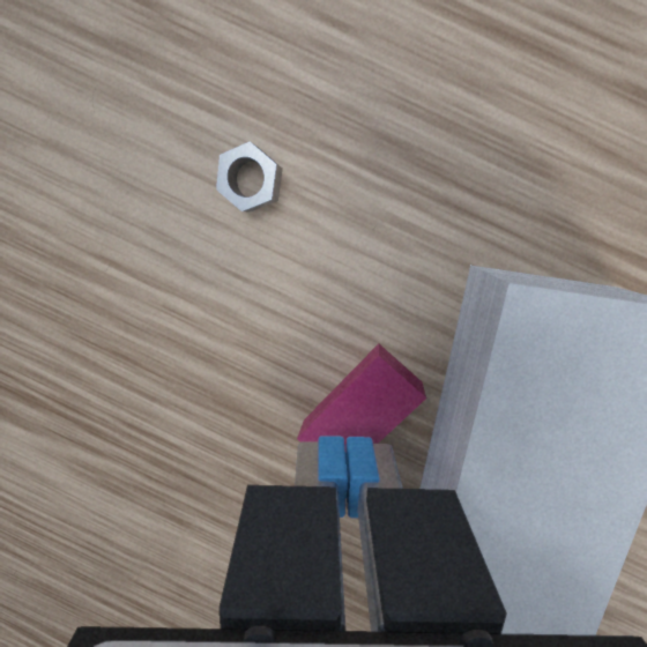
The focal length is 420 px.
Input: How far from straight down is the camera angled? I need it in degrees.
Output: around 15°
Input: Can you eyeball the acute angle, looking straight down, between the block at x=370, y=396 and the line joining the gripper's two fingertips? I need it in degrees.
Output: around 51°
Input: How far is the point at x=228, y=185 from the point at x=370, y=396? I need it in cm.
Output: around 9 cm
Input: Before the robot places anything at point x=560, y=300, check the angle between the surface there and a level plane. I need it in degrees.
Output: around 0°
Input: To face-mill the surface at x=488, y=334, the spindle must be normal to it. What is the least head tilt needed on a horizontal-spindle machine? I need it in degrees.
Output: around 0°
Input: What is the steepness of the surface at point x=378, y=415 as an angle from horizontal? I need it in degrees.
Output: around 0°
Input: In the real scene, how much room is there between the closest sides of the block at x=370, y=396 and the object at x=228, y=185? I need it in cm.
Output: around 6 cm
